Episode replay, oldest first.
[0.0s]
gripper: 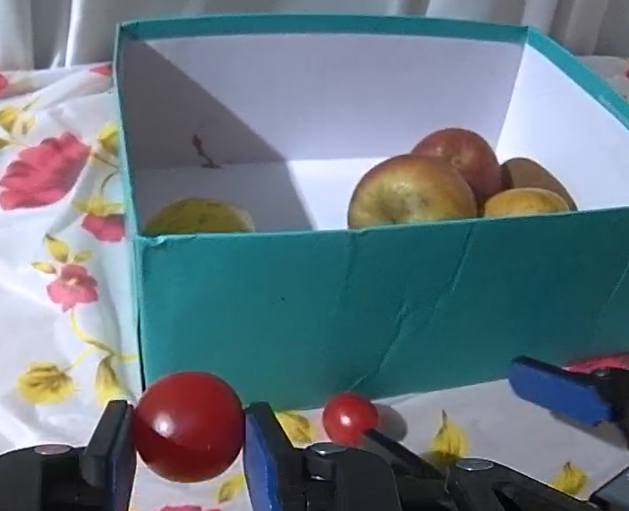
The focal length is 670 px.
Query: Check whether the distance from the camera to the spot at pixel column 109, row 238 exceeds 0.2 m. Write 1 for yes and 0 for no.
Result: 1
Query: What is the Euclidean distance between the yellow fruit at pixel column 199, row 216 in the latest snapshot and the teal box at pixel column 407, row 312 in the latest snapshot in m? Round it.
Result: 0.11
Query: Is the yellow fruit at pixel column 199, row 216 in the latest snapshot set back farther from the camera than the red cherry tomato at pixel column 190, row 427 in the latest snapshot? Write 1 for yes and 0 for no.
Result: 1
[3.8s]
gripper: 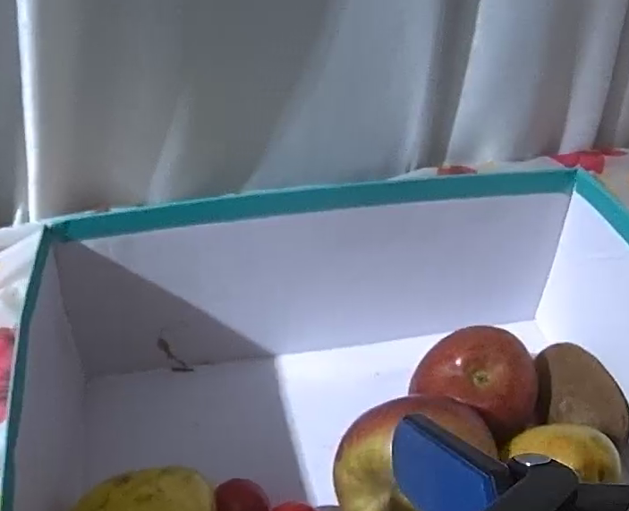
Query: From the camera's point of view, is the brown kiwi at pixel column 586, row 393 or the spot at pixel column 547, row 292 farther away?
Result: spot at pixel column 547, row 292
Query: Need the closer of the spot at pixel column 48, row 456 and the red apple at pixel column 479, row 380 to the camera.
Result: spot at pixel column 48, row 456
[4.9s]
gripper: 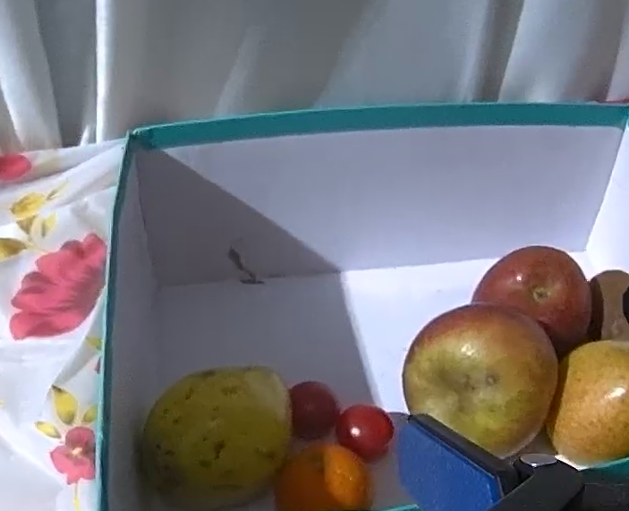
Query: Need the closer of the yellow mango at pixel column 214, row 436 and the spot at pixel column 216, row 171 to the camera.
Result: yellow mango at pixel column 214, row 436
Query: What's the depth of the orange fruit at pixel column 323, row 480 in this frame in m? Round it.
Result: 0.26
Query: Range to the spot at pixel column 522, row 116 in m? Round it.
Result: 0.35
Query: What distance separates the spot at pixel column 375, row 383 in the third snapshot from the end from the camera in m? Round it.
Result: 0.31
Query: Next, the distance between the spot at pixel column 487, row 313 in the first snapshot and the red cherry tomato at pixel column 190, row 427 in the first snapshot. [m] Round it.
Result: 0.19
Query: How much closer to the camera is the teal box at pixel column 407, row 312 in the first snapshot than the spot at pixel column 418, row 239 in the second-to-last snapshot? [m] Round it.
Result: 0.07
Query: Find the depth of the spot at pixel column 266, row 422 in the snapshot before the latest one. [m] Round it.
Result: 0.34
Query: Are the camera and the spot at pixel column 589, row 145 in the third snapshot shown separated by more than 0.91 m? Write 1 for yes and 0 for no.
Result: 0
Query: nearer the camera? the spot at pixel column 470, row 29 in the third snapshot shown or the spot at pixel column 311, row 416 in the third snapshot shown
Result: spot at pixel column 311, row 416 in the third snapshot shown
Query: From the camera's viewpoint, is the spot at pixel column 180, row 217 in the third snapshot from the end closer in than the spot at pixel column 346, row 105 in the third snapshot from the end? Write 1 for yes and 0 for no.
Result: 1
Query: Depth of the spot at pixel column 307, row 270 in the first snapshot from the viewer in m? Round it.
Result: 0.25
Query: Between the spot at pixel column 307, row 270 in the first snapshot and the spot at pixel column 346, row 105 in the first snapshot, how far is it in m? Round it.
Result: 0.23
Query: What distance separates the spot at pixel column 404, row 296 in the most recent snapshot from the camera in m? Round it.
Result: 0.39
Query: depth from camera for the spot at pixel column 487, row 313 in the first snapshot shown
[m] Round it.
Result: 0.29
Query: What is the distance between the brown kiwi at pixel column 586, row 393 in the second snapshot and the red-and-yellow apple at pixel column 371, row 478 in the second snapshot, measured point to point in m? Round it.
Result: 0.13
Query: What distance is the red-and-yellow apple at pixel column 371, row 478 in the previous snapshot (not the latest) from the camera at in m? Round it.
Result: 0.26
